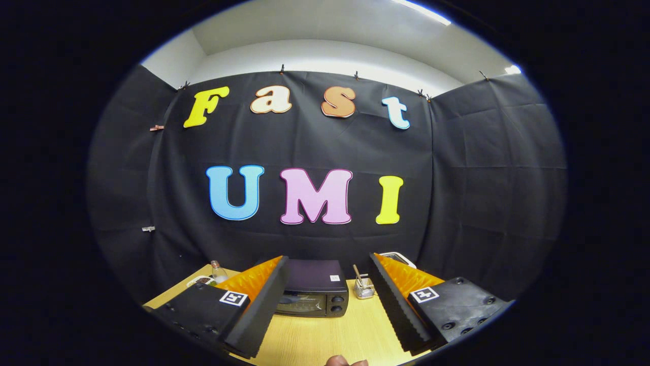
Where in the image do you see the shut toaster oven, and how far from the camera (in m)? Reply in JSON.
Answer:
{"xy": [312, 292], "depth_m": 0.414}

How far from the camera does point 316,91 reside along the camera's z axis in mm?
887

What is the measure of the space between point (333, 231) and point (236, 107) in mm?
1055

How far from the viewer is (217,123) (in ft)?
2.555

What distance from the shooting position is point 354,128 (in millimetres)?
903

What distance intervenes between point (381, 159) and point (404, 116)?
45.0cm

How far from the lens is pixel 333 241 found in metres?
0.835

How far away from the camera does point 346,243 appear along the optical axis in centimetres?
84.4

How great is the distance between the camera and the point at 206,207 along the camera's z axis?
742mm

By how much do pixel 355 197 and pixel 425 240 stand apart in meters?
0.626

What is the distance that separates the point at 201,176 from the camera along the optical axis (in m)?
0.748

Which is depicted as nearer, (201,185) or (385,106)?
(201,185)

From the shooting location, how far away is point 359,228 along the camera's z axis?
0.860 metres

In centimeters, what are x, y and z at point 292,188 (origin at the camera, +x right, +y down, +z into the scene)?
(-19.2, 1.4, 82.4)

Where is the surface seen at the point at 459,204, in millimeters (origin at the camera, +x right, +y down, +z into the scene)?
(815, 130, 775)

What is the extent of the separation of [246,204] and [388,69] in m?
1.668

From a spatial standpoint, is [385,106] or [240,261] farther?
[385,106]
